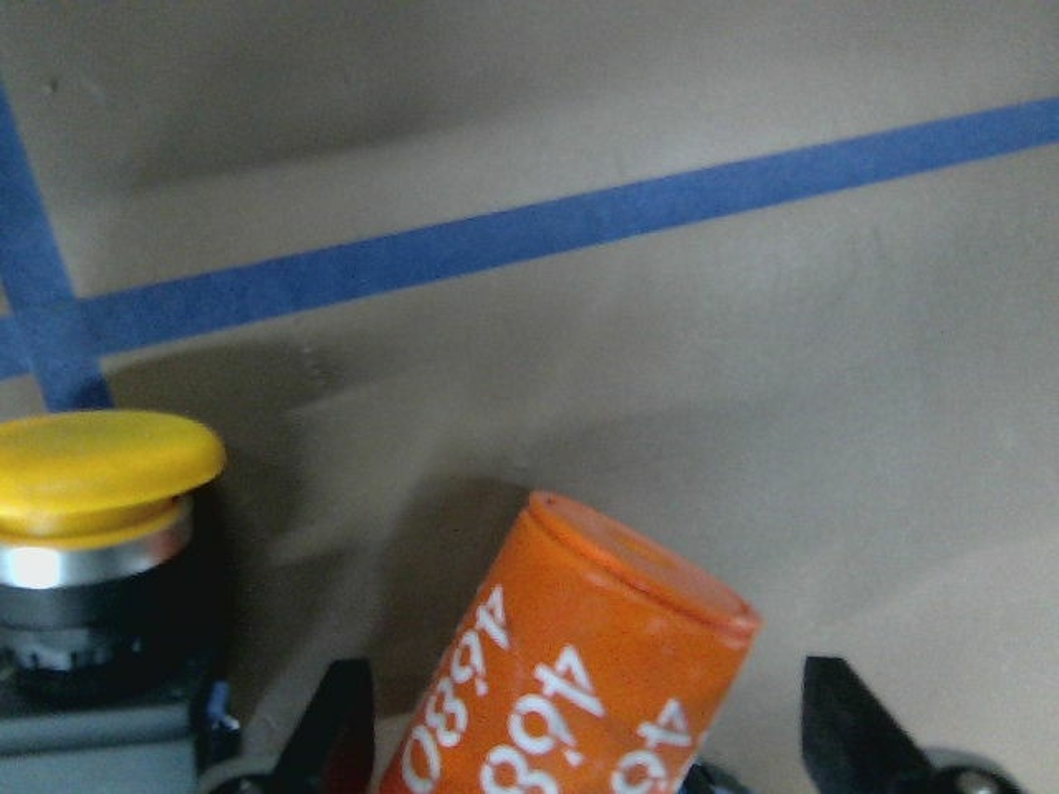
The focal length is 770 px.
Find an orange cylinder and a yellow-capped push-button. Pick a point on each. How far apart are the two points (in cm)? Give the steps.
Orange cylinder: at (593, 657), depth ≈ 11.6 cm
Yellow-capped push-button: at (90, 478), depth ≈ 10.4 cm
Difference across the image ≈ 7.5 cm
Depth difference = 11.6 − 10.4 = 1.2 cm
Distance = √(difference across the image² + depth difference²) = √(7.5² + 1.2²) = 7.6 cm
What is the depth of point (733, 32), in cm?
15.4
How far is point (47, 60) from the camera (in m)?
0.124
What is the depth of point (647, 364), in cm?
16.0
